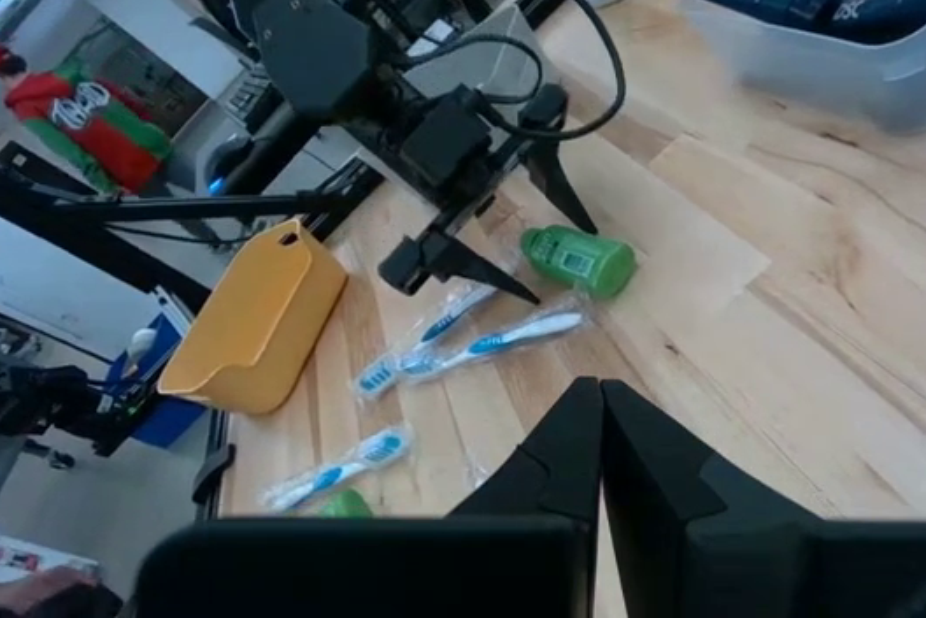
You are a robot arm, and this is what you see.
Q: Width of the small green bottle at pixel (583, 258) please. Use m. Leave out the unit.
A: 0.036
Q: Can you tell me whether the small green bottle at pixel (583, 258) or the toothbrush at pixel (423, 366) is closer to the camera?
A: small green bottle
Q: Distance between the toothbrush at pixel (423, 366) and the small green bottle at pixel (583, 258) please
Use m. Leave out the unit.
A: 0.158
